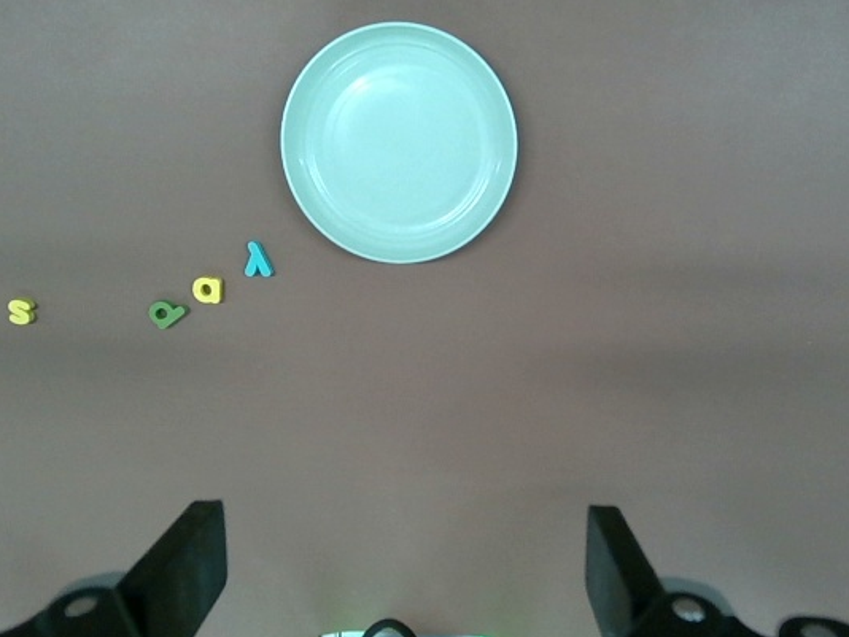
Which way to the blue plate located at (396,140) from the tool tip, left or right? left
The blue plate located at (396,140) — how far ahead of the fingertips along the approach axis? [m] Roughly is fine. 0.39 metres
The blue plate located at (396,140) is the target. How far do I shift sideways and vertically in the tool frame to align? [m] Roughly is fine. 0.03 metres left, 0.15 metres up
